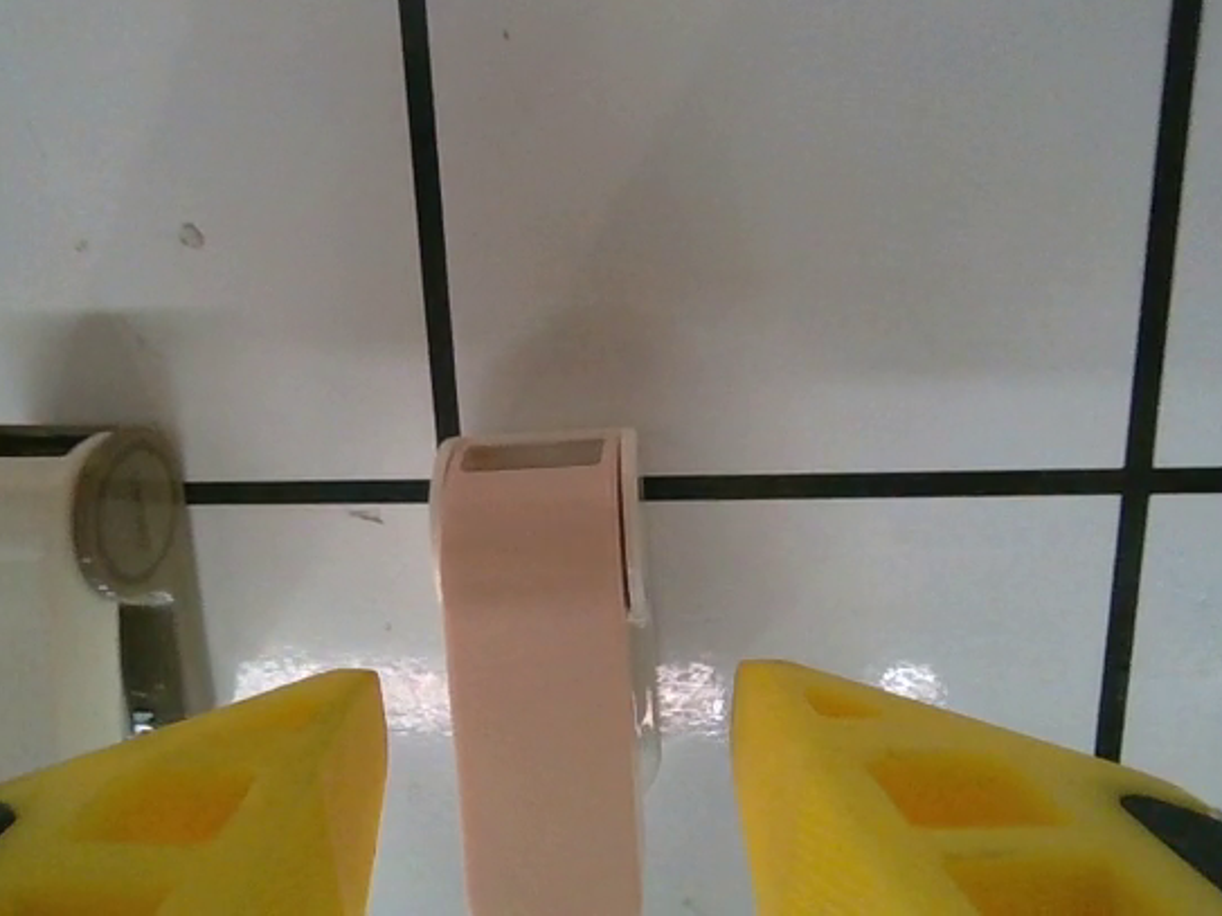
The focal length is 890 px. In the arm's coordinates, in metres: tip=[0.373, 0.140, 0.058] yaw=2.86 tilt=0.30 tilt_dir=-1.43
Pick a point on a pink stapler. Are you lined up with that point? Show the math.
Pink stapler: at (541, 669)
Where the gripper would land: (567, 653)
Offset right in the picture ≈ -0.003 m
Offset up in the picture ≈ -0.002 m
Picture right, in the arm's axes = (cos(yaw), sin(yaw)) = (cos(2.86), sin(2.86)) = (-0.961, 0.278)
Picture up, in the arm's axes = (-sin(yaw), cos(yaw)) = (-0.278, -0.961)
Move = offset right × picture right + offset up × picture up = -0.003 × (-0.961, 0.278) + (-0.002) × (-0.278, -0.961) = (0.003, 0.001) m
Target = tip + move = (0.373, 0.140) + (0.003, 0.001) = (0.376, 0.141) m
Length of the move = √(0.003² + 0.001²) = 0.003 m
Lined up (within 0.02 m)? 0.003 < 0.02, so yes
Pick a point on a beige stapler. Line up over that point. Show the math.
Beige stapler: at (7, 602)
Where the gripper would land: (567, 653)
Offset right in the picture ≈ -0.074 m
Offset up in the picture ≈ 0.004 m
Picture right, in the arm's axes = (cos(yaw), sin(yaw)) = (cos(2.86), sin(2.86)) = (-0.961, 0.278)
Picture up, in the arm's axes = (-sin(yaw), cos(yaw)) = (-0.278, -0.961)
Move = offset right × picture right + offset up × picture up = -0.074 × (-0.961, 0.278) + 0.004 × (-0.278, -0.961) = (0.070, -0.024) m
Target = tip + move = (0.373, 0.140) + (0.070, -0.024) = (0.443, 0.116) m
Length of the move = √(0.070² + (-0.024)²) = 0.074 m
Lined up before the move (within 0.02 m)? 0.074 ≥ 0.02, so no
